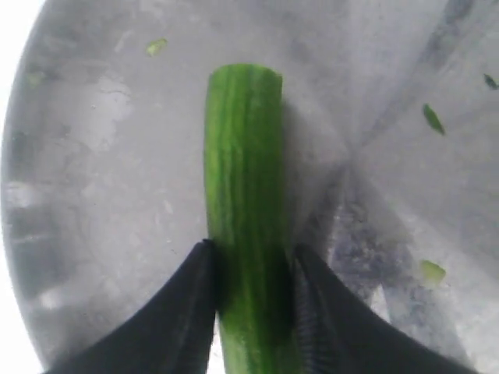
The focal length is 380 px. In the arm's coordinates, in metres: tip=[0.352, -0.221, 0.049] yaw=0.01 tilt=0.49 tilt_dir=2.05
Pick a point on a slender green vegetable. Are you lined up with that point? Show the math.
Slender green vegetable: pixel (243, 202)
Going straight down, the gripper lands at: (253, 271)
Gap right in the image ≈ -0.001 m
Gap up in the image ≈ 0.022 m
Image right, in the arm's axes = (cos(yaw), sin(yaw)) = (cos(0.01), sin(0.01)) = (1.000, 0.010)
Image up, in the arm's axes = (-sin(yaw), cos(yaw)) = (-0.010, 1.000)
Move = gap right · image right + gap up · image up = -0.001 · (1.000, 0.010) + 0.022 · (-0.010, 1.000) = (-0.001, 0.022) m
Goal = tip + move = (0.352, -0.221) + (-0.001, 0.022) = (0.351, -0.199) m
Length of the move = √((-0.001)² + 0.022²) = 0.022 m
Lined up (within 0.02 m)? 0.022 ≥ 0.02, so no
